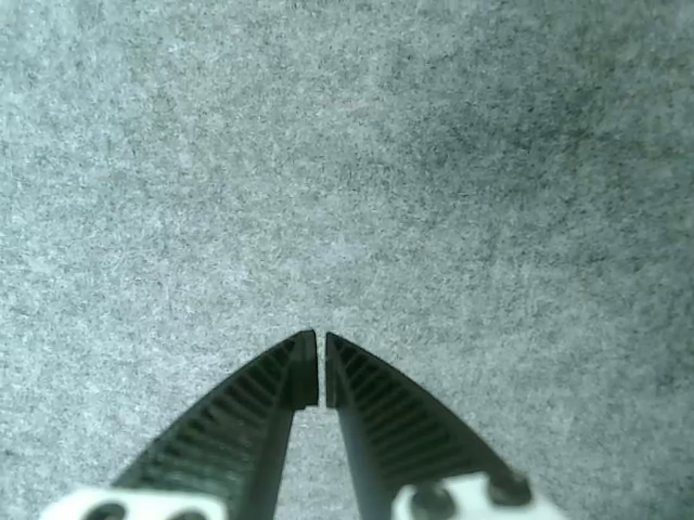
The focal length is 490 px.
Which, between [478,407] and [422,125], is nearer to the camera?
[422,125]

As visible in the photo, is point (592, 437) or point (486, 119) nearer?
point (486, 119)

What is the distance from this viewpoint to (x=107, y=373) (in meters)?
0.24

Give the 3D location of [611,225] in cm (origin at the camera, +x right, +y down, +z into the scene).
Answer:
(11.0, -1.5, 20.3)

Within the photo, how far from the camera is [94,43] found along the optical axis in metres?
0.21

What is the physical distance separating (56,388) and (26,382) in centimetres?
1.6

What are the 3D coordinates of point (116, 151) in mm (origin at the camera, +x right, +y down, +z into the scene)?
(-101, -49, 217)

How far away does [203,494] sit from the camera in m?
0.07

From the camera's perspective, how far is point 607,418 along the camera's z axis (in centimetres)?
22.1

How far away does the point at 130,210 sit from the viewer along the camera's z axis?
0.22 meters

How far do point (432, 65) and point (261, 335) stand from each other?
5.47 inches

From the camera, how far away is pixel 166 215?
0.22 metres

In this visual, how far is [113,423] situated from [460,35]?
0.24 metres

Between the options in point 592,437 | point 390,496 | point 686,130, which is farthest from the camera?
point 592,437

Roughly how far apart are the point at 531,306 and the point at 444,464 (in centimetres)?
14.8

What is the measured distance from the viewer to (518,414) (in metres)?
0.22

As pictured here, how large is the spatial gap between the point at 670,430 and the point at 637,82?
5.97 inches

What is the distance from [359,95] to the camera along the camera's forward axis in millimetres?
201

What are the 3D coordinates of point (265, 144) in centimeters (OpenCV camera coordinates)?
(-3.4, -5.0, 21.0)

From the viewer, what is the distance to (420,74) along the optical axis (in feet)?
0.65

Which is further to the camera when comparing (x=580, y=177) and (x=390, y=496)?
(x=580, y=177)

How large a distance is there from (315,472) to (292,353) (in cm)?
14.8

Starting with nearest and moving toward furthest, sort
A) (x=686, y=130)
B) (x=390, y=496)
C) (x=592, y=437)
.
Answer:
(x=390, y=496) → (x=686, y=130) → (x=592, y=437)
